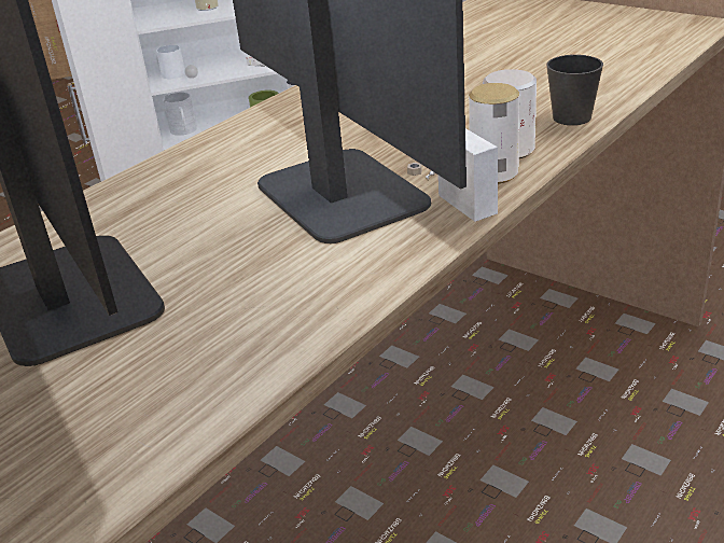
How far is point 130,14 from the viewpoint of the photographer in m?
2.456

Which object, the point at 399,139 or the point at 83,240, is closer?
the point at 83,240

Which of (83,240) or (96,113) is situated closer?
(83,240)

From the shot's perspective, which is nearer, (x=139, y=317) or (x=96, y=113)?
(x=139, y=317)

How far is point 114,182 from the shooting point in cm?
129.2

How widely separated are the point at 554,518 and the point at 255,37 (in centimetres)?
100.4

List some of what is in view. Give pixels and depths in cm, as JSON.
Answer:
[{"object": "monitor", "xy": [374, 86], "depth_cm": 100.3}, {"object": "cup", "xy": [573, 87], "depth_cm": 128.8}, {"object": "box", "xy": [478, 180], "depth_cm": 108.2}]

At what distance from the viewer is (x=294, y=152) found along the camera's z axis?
133.0cm

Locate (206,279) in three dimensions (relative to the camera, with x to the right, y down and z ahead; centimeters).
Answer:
(-18.5, 1.0, 104.9)

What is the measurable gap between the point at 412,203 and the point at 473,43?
0.652 meters

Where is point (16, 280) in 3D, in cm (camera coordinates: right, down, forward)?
(-41.4, 1.1, 106.4)

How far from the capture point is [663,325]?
2069mm

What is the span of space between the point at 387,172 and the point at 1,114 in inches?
20.54

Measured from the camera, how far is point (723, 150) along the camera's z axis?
1.811 meters

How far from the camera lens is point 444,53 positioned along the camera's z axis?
0.852 m

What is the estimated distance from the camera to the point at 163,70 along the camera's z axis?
105.06 inches

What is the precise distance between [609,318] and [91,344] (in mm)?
1459

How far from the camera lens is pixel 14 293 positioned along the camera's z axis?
1040mm
